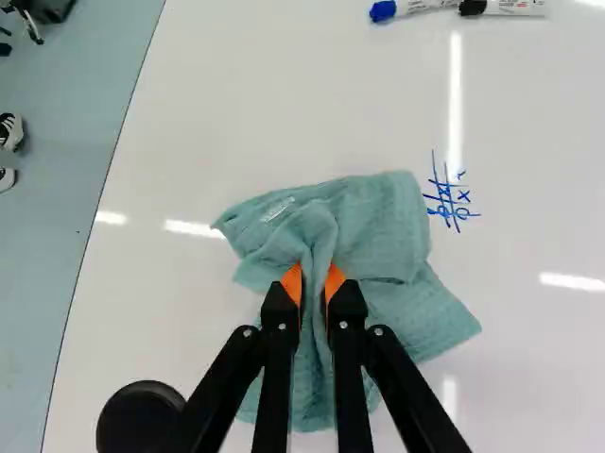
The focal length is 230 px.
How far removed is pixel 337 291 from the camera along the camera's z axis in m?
0.146

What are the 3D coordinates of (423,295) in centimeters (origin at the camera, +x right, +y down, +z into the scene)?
(9.9, 5.3, 19.8)

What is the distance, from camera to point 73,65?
1.098m

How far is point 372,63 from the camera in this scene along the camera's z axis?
0.258 metres

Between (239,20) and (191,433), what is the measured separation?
39.4 cm

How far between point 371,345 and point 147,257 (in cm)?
21.9

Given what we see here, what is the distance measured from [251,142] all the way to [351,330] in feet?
0.691

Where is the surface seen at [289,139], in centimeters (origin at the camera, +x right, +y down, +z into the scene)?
(-2.3, -10.4, 24.1)

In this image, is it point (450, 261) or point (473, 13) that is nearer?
point (450, 261)

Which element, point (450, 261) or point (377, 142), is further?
point (377, 142)

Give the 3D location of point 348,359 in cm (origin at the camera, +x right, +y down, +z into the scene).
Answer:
(1.8, 5.9, 10.9)

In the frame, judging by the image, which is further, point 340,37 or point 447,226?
point 340,37

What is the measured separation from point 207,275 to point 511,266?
11.40 inches

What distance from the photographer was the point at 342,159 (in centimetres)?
23.6

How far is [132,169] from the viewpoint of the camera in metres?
0.237

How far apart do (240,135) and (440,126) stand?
0.710 feet

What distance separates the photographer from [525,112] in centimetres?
24.4

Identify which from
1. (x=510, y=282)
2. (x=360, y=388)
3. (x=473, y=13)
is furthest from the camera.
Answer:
(x=473, y=13)

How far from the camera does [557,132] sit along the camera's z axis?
0.238m

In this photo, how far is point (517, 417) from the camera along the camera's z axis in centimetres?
18.6

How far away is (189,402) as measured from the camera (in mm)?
91

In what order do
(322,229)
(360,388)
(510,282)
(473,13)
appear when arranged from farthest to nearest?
(473,13), (510,282), (322,229), (360,388)

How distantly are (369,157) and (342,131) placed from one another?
4.0 cm
